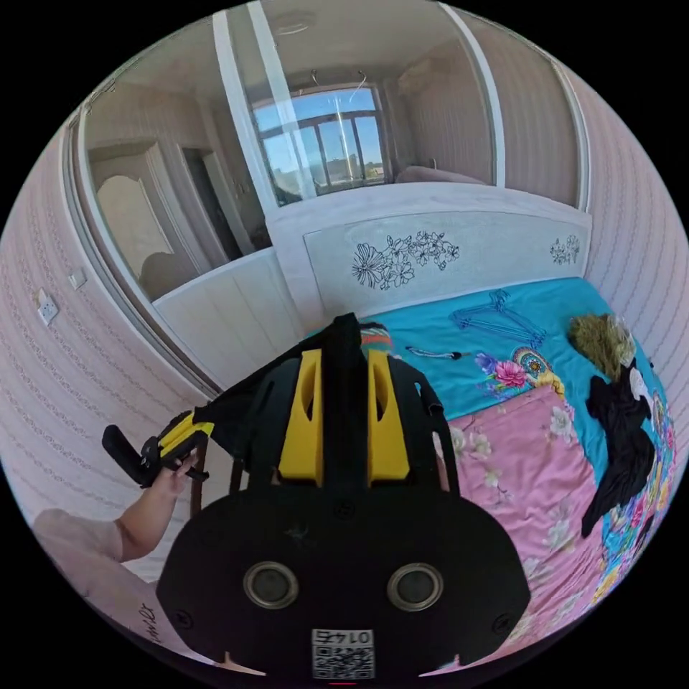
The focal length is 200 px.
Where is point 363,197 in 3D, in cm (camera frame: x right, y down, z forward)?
(5.9, -51.9, 55.7)

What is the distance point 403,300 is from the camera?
0.811 m

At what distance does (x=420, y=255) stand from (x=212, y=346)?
45.45 inches

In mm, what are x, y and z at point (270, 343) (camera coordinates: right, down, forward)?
(-423, -50, 1077)

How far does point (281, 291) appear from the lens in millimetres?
871

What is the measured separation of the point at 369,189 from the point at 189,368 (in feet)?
4.645

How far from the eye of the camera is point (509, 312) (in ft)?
2.404

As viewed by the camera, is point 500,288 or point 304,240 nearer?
point 304,240

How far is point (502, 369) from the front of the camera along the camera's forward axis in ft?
1.948

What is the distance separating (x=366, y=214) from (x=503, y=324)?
0.711 m

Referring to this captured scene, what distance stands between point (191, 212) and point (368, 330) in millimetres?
2204

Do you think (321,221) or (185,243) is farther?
(185,243)

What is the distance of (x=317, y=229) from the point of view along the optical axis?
1.993ft

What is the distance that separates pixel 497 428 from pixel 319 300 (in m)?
0.763

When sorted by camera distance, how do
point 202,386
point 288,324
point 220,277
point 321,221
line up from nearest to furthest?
point 321,221 → point 220,277 → point 288,324 → point 202,386

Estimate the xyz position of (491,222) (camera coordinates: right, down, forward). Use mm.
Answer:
(606, -542, 603)

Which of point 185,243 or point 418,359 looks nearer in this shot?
point 418,359

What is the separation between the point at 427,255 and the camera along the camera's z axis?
69.2 centimetres

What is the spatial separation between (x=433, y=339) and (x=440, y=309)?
17.1 cm

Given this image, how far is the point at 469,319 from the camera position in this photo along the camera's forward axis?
761 millimetres

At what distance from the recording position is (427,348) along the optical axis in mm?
715

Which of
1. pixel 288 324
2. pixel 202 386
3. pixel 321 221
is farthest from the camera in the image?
pixel 202 386

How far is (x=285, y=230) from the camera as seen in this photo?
1.972 ft
